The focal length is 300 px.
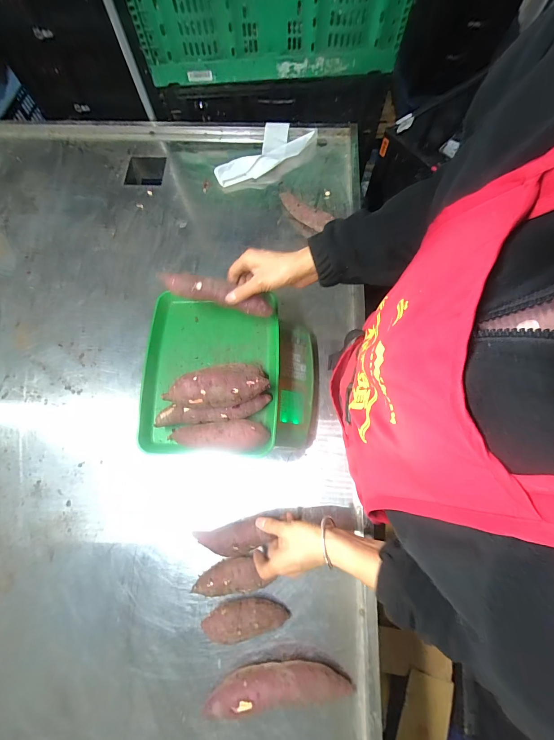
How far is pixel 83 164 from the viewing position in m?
0.783

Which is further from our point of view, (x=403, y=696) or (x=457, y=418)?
(x=403, y=696)

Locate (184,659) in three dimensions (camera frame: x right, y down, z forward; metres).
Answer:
(-0.146, 0.459, 0.482)

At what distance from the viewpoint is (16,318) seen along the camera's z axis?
660 millimetres

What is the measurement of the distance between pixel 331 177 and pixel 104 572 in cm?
95.5

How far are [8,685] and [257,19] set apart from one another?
1321mm

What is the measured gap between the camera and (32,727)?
1.520ft

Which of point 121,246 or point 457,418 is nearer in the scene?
point 457,418

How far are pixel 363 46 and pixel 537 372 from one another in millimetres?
970

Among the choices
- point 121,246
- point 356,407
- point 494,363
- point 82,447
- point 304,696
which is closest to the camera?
point 494,363

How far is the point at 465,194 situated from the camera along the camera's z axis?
0.202 meters

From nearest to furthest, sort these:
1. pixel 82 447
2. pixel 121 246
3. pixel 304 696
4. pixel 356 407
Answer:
pixel 356 407 → pixel 304 696 → pixel 82 447 → pixel 121 246

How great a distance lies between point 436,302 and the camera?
0.204m

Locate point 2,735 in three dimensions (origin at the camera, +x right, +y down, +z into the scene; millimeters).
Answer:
(-419, 558, 464)

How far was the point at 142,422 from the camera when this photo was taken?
494 millimetres

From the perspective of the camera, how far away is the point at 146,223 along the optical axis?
734 millimetres

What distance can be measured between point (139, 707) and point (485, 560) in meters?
0.605

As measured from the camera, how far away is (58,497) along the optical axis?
55.7cm

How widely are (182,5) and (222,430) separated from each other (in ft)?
2.824

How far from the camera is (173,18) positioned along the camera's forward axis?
63.8cm

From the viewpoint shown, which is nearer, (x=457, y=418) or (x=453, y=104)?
(x=457, y=418)

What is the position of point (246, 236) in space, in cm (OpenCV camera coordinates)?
(-7.4, -32.4, 73.8)

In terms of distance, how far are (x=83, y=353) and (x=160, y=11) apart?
0.715 meters
